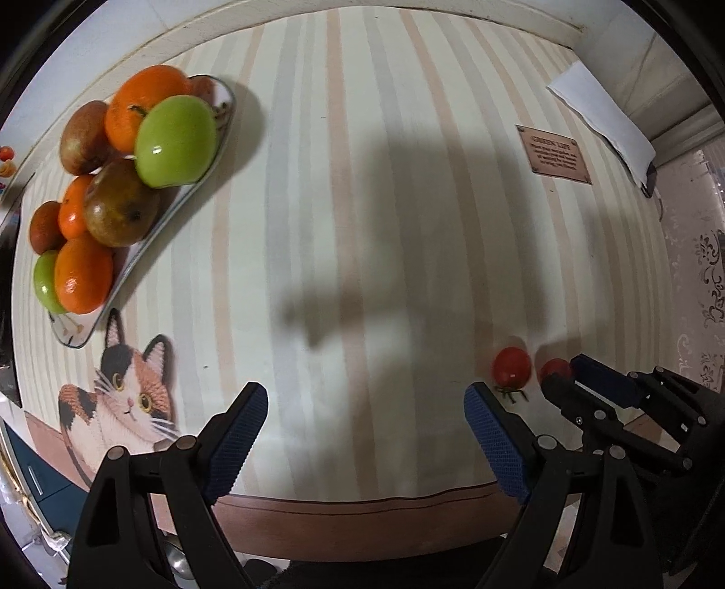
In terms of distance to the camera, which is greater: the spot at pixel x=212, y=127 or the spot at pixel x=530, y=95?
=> spot at pixel x=530, y=95
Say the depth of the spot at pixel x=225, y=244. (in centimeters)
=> 16.7
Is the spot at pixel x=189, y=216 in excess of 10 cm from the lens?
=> yes
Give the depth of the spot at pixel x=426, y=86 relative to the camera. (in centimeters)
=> 17.1
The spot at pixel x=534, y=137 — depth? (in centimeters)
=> 17.0
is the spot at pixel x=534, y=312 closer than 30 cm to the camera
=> yes
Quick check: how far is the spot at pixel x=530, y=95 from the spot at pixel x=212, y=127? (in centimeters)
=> 27.2
